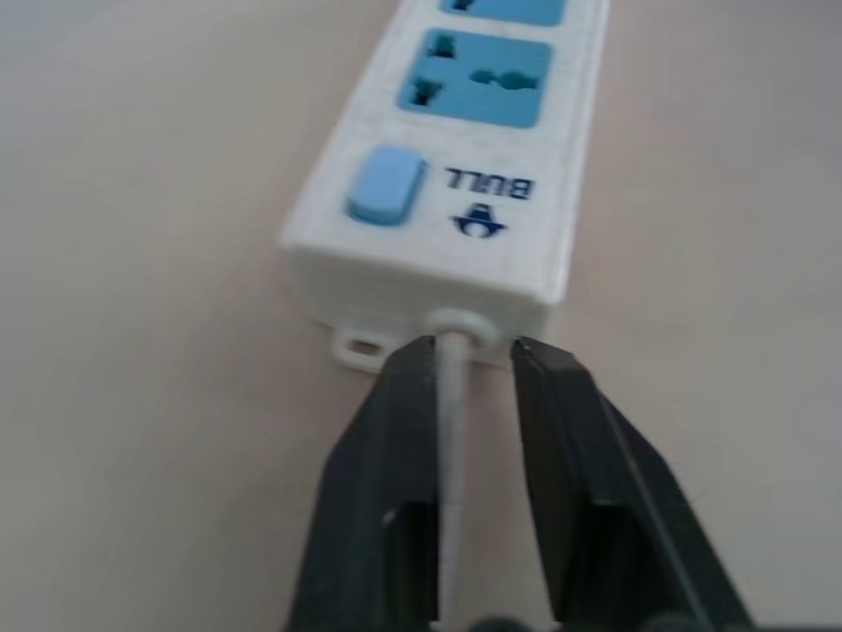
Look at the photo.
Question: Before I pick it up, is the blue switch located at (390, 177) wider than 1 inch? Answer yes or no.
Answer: no

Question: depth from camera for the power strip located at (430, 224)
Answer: about 4.0 inches

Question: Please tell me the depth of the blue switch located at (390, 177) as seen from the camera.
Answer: about 4.1 inches

